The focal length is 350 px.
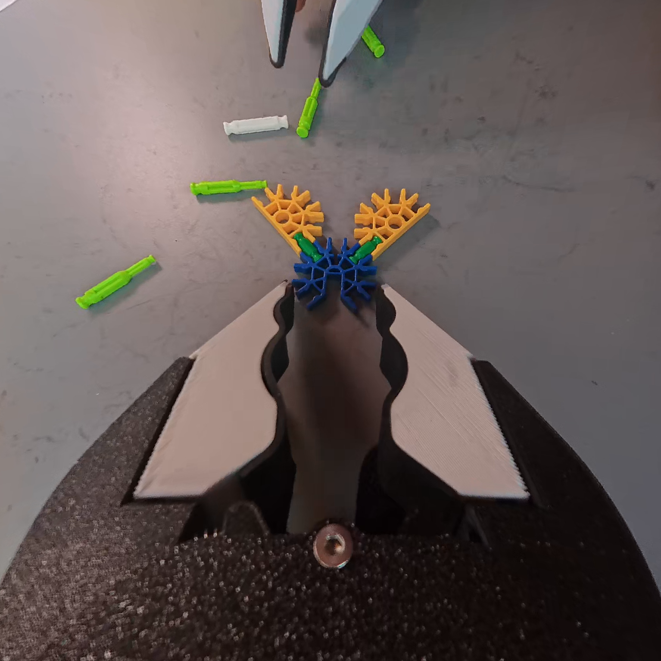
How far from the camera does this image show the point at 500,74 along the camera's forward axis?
0.19 meters

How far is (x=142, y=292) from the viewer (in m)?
0.16

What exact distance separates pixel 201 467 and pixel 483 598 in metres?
0.05

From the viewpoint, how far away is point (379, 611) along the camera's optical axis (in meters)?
0.05

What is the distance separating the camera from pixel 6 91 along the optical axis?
0.20 metres

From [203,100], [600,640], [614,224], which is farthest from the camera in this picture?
[203,100]

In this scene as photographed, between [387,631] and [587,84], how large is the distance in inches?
10.18

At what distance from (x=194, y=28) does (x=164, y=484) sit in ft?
0.85

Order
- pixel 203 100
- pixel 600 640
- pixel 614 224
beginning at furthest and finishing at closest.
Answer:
1. pixel 203 100
2. pixel 614 224
3. pixel 600 640

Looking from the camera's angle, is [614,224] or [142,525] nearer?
[142,525]

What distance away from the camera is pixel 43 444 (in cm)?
14.6

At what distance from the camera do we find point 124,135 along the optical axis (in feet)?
0.62

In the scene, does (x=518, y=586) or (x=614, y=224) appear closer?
(x=518, y=586)

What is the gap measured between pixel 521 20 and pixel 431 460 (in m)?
0.26

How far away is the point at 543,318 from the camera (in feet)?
0.49

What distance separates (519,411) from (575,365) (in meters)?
0.09

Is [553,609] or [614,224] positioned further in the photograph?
[614,224]

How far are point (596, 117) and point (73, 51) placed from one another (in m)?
0.30

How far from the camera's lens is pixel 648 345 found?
0.14 m

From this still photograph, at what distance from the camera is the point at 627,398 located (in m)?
0.14

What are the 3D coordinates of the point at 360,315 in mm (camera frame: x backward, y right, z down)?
(-155, 14, -7)

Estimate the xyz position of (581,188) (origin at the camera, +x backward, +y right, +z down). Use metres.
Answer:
(-0.166, 0.124, -0.070)

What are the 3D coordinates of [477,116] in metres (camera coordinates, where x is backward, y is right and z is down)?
(-0.181, 0.079, -0.114)
